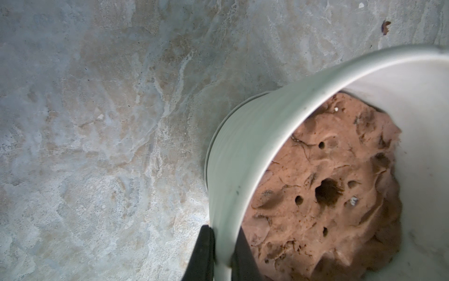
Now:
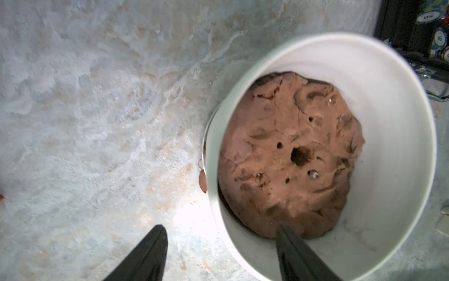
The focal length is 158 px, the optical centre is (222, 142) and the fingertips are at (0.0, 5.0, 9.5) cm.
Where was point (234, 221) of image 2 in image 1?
out of view
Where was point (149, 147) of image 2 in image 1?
[161, 230]
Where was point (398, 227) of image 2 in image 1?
out of view
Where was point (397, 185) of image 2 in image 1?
out of view
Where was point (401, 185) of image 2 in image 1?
out of view
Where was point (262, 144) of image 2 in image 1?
[279, 212]
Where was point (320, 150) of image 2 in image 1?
[349, 173]
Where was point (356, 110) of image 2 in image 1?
[375, 100]
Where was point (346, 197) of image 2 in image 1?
[399, 199]
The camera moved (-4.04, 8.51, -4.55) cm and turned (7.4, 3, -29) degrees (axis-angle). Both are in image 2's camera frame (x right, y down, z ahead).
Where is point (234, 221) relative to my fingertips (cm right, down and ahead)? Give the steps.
Same point in image 1: out of view, so can't triangulate
Depth by eye ≈ 17.2 cm
Right of the camera ≈ 1.4 cm
Down from the camera ≈ 8.1 cm
Offset = (right, down, depth) - fingertips = (1.4, 8.1, 17.2) - (0.0, 5.0, 9.5) = (1.4, 3.1, 7.7) cm
Between the fingers? no
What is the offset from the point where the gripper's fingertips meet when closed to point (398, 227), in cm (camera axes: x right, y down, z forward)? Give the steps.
Same point in image 1: out of view, so can't triangulate
Depth by eye ≈ 15.1 cm
Right of the camera ≈ 17.0 cm
Down from the camera ≈ 7.6 cm
Offset = (right, down, depth) - fingertips = (17.0, 7.6, 15.1) - (0.0, 5.0, 9.5) = (17.0, 2.6, 5.6) cm
Between the fingers? no
